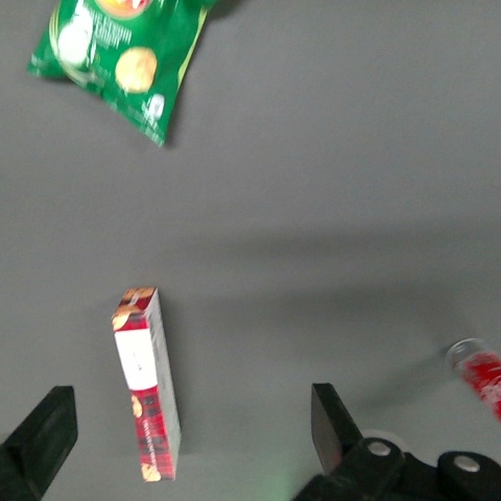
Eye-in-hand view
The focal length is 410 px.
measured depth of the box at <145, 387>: 48 cm
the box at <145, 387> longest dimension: 26 cm
